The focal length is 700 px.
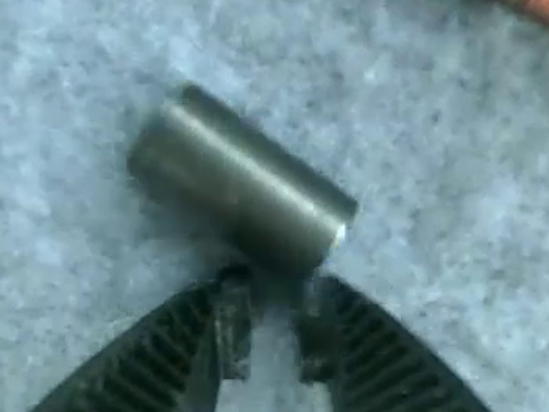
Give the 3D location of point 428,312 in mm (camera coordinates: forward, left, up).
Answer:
(122, -27, -18)

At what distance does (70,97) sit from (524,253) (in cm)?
8.2

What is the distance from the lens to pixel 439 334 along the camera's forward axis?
0.12 metres

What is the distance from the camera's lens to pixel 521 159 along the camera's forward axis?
0.385 ft

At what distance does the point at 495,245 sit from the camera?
12.0cm

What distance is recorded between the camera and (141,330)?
108 millimetres

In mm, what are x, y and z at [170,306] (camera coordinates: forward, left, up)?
(113, 16, -16)

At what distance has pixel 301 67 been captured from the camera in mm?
118

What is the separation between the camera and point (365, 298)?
0.380ft

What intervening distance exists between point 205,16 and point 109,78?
0.02m

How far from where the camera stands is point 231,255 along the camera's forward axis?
12.3cm

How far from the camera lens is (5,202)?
0.12 m

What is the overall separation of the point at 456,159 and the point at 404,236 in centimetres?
1.6

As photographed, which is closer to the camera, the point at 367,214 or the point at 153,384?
the point at 153,384

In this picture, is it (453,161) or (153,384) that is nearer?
(153,384)

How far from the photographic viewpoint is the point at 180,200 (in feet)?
0.36

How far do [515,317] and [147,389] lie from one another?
0.06 m

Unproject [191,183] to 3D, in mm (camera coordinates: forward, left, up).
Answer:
(108, 13, 3)

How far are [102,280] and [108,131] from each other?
0.03m
